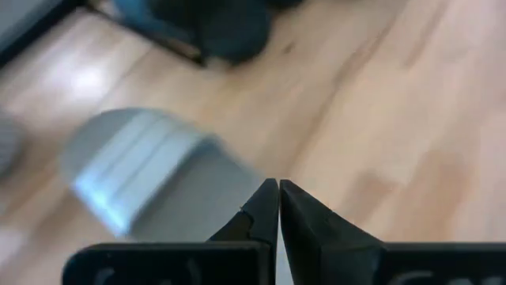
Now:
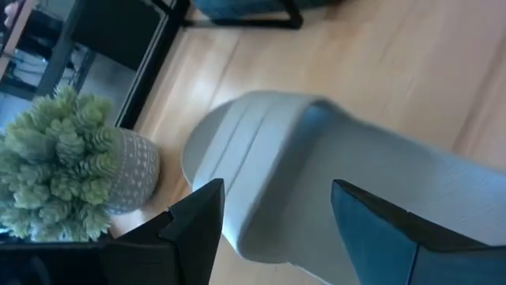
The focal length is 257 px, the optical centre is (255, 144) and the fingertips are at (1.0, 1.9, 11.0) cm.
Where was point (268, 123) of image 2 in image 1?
[167, 146]
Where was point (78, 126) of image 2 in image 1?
out of view
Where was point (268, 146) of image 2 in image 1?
[161, 166]
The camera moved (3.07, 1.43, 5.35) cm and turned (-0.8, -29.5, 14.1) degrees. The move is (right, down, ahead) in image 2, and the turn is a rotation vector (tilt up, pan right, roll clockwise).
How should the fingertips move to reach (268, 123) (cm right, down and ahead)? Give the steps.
Same point in image 1: (167, 146)
Lens distortion: small
Corrected for the turn = (167, 146) rotated by (0.8, 29.5, -14.1) degrees = (304, 147)
Shift in x = 304 − 268 = 36 px
Pixels from centre = 304 − 255 = 49 px
Depth = (focal length × move right − pixels from centre × move ahead) / shift = (257 × 3.07 − 49 × 5.35) / 36 = (788.99 − 262.15) / 36 = 526.84 / 36 = 14.6 cm
Right of the camera = (x − centre x) × depth / focal length = (268 − 255) × 14.6 / 257 = 0.7 cm
Down from the camera = (y − centre y) × depth / focal length = (123 − 144) × 14.6 / 257 = -1.2 cm
Offset = (right, down, depth) − fingertips = (0.7, -1.2, 14.6) − (1.0, 1.9, 11.0) = (-0.3, -3.1, 3.6) cm
Between the fingers? no
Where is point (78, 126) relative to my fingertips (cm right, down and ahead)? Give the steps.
Same point in image 1: out of view, so can't triangulate
Depth ≈ 22.0 cm
Right of the camera ≈ -15.3 cm
Down from the camera ≈ -1.6 cm
Offset = (right, down, depth) − fingertips = (-15.3, -1.6, 22.0) − (1.0, 1.9, 11.0) = (-16.3, -3.5, 11.0) cm
Between the fingers? no
